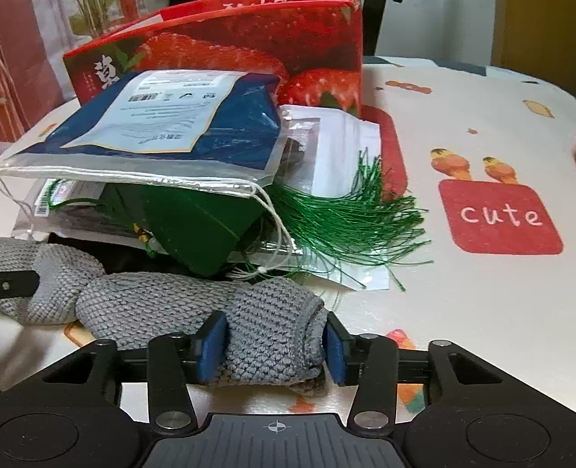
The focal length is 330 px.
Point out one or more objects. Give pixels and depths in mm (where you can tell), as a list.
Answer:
- clear bag (181, 122)
- cloth (154, 297): 148 mm
- red strawberry box (244, 41): 239 mm

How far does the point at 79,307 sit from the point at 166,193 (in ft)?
0.282

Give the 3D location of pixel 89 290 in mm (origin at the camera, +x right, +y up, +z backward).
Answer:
(-111, -31, -164)

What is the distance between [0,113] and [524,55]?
3.307 ft

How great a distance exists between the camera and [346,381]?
9.3cm

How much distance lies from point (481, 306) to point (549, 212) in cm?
12.1

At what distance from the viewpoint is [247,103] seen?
7.58 inches

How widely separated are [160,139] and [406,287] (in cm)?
15.8

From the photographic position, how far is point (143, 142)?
165 mm

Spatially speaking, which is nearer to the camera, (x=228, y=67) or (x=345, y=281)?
(x=345, y=281)

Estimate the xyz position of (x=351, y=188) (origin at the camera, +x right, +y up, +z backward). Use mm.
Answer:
(43, 31, -221)

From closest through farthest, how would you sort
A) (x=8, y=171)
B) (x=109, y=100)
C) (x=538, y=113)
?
(x=8, y=171) → (x=109, y=100) → (x=538, y=113)

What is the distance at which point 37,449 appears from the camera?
0.120 ft

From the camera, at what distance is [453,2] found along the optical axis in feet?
2.537

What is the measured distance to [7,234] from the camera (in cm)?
26.4

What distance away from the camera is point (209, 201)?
0.528 ft

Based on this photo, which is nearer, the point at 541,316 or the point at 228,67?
the point at 541,316

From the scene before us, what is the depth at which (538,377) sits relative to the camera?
5.04 inches
